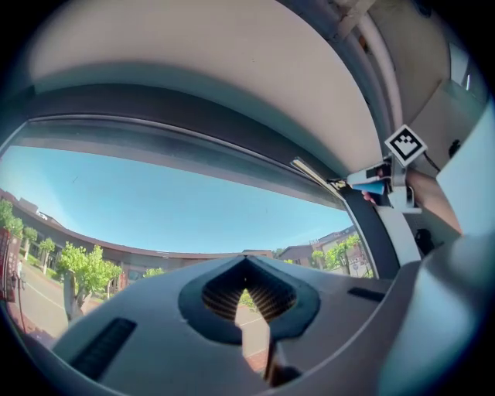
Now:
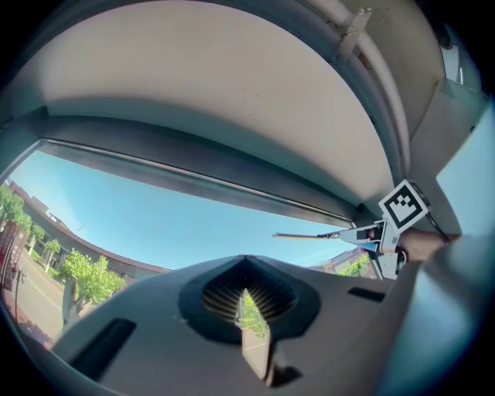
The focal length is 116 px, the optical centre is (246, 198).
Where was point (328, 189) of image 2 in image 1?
[319, 158]
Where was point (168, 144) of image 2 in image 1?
[164, 103]
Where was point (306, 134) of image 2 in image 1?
[299, 98]
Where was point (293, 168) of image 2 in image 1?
[286, 133]
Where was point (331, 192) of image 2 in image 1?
[322, 161]
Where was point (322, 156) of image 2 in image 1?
[314, 123]
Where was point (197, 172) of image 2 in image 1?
[193, 130]
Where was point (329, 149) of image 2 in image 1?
[321, 116]
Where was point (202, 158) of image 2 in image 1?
[198, 116]
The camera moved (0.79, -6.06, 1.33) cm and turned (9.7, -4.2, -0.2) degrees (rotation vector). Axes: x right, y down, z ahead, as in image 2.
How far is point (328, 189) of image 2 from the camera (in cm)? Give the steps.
In image 1: (319, 158)
Lens distortion: too large to triangulate
Depth by eye ≈ 43.2 cm
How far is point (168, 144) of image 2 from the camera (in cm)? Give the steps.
In image 1: (164, 103)
Lens distortion: too large to triangulate
Depth by eye ≈ 23.0 cm
